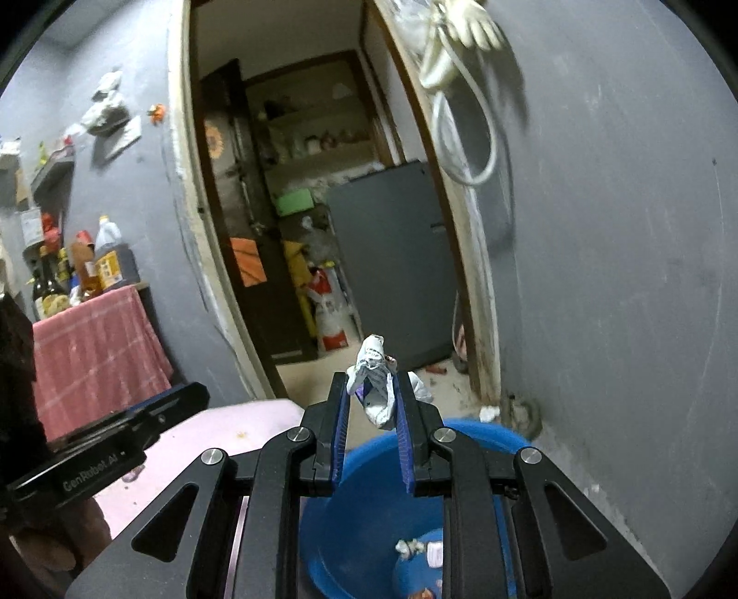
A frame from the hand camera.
A string stretched from the crumpled wrapper at 377,382 to the blue bin at 369,514 would measure 33.4 cm.
Between the blue bin at 369,514 and the spot at 509,404, the more distant from the lens is the spot at 509,404.
The photo places the spot at 295,318 at a depth of 159.5 cm.
The camera depth at the crumpled wrapper at 377,382 is 12.2 cm.
The distance between the lens and the spot at 427,418 is 8.7 cm.
Taking depth into account, the spot at 427,418 and the spot at 509,404 are 90.0 cm apart.
The range from the camera to the spot at 597,215 is 36.2 cm.
Looking through the camera, the spot at 374,89 is about 152.3 cm away.
